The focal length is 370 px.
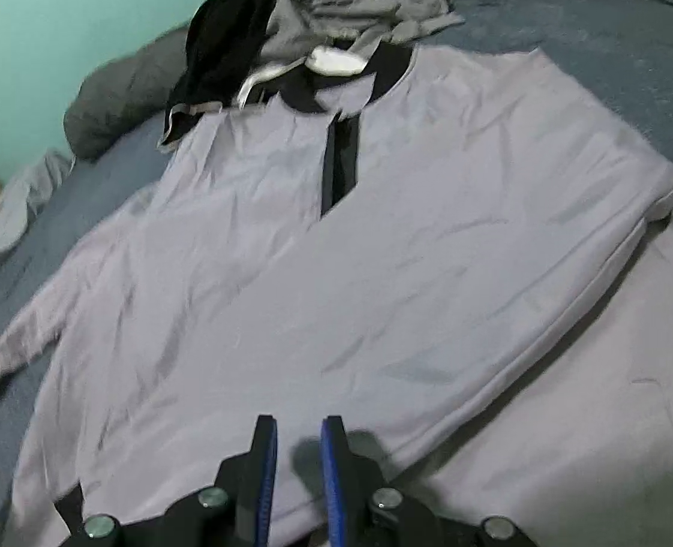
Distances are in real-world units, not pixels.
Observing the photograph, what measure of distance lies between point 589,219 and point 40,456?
0.385 metres

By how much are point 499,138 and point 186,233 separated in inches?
10.05

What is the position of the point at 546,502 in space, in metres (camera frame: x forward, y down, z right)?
(0.092, 0.072, 0.074)

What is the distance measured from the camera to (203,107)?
515 mm

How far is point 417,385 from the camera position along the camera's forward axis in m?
0.141

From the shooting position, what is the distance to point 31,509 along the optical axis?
0.516ft

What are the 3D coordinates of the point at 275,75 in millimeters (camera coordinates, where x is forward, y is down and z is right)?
(478, -289, -79)

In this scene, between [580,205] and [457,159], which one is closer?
[580,205]

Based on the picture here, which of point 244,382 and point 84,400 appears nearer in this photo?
point 244,382

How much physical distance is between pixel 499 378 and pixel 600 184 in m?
0.131

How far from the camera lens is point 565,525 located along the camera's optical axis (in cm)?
8.4

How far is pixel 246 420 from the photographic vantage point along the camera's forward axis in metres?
0.167

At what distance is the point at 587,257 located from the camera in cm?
14.2

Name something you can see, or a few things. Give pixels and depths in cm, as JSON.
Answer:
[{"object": "grey shirt", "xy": [359, 258], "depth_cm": 21.0}]

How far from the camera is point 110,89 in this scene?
2.685 ft

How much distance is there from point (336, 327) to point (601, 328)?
0.420ft

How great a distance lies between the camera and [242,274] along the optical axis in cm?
24.5

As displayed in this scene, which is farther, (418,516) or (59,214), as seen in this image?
(59,214)
